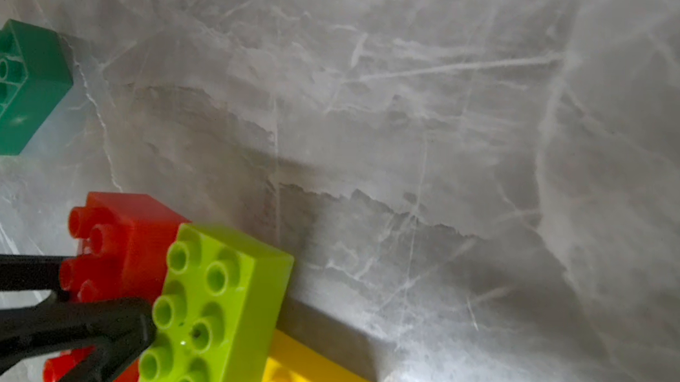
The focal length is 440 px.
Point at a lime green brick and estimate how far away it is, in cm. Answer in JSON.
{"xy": [214, 313], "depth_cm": 12.7}
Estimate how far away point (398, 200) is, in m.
0.142
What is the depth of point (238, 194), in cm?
17.2
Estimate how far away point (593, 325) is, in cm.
11.8
